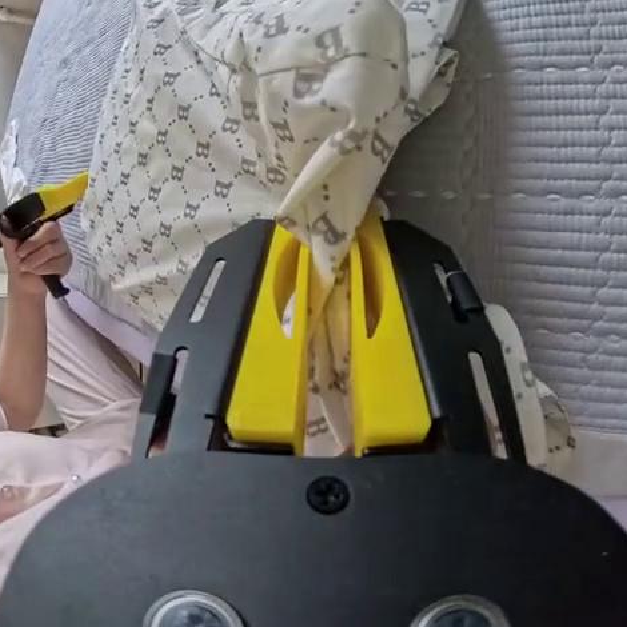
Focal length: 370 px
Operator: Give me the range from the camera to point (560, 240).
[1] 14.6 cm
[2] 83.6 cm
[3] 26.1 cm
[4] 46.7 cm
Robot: [1]
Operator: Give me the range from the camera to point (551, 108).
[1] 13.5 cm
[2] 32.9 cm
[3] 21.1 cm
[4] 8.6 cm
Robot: [1]
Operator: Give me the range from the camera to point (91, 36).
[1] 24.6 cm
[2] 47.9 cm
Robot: [2]
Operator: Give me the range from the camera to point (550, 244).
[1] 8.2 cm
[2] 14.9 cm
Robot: [2]
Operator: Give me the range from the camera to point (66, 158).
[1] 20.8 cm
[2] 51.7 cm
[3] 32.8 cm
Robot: [2]
